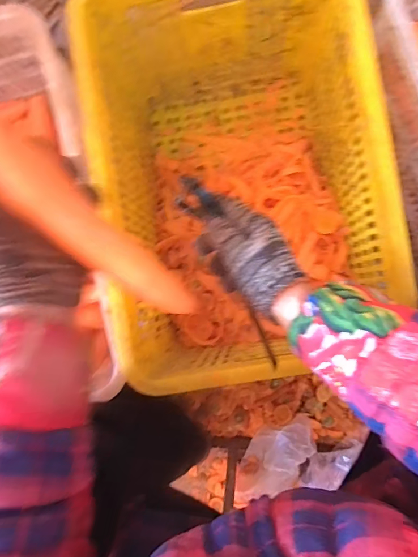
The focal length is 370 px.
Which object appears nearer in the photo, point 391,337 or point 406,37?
point 391,337

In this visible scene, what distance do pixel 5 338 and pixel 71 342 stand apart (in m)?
0.042

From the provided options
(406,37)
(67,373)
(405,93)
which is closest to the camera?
(67,373)

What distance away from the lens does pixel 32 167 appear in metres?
0.267

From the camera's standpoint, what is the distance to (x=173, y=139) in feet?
2.500

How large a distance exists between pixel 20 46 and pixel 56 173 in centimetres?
42.4

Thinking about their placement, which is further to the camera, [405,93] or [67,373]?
[405,93]

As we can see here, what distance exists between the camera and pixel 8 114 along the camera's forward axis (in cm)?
65.9

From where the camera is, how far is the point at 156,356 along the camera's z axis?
0.546m

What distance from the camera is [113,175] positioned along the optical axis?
503 mm

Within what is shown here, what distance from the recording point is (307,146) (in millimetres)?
719

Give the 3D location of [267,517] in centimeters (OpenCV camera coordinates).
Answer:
(3.9, 15.9, 24.7)

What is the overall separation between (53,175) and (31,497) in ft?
0.707

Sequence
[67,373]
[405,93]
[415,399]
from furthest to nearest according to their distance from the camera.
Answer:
[405,93], [67,373], [415,399]

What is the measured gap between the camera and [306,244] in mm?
599

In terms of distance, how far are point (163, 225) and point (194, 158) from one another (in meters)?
0.155

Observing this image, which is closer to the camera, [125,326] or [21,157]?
[21,157]

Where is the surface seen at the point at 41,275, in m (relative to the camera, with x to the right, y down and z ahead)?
(-0.120, -0.003, 0.276)

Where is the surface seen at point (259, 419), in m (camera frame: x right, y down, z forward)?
(0.096, 0.269, 0.711)

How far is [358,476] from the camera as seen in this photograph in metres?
0.356

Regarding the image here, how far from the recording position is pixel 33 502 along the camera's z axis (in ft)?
0.813

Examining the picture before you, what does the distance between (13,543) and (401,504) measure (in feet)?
0.980

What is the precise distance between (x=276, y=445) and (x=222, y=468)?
0.138 metres
